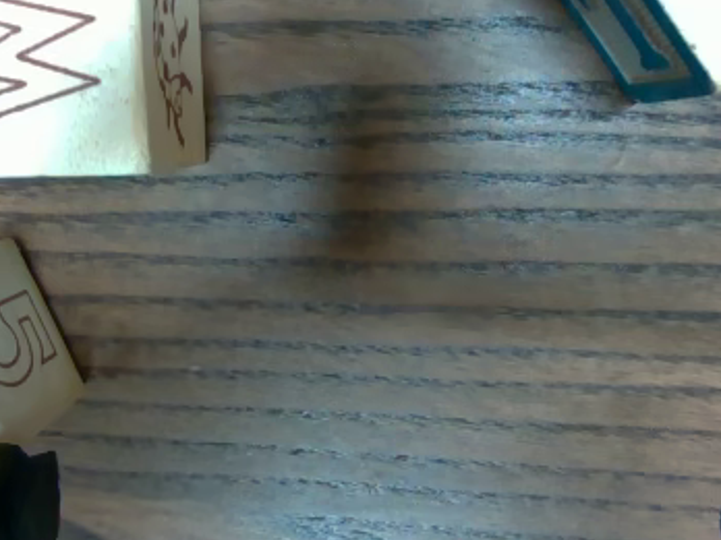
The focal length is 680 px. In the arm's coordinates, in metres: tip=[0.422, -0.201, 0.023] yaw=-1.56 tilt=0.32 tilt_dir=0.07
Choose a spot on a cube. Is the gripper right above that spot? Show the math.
Cube: pixel (56, 7)
Spot straight below the gripper: (363, 414)
Error right in the picture ≈ -0.037 m
Error up in the picture ≈ 0.065 m
Picture right, in the arm's axes = (cos(yaw), sin(yaw)) = (cos(-1.56), sin(-1.56)) = (0.011, -1.000)
Picture up, in the arm's axes = (-sin(yaw), cos(yaw)) = (1.000, 0.011)
Move = error right × picture right + error up × picture up = -0.037 × (0.011, -1.000) + 0.065 × (1.000, 0.011) = (0.065, 0.038) m
Target = tip + move = (0.422, -0.201) + (0.065, 0.038) = (0.487, -0.163) m
Distance to move = √(0.065² + 0.038²) = 0.075 m
Lined up (within 0.02 m)? 0.075 ≥ 0.02, so no
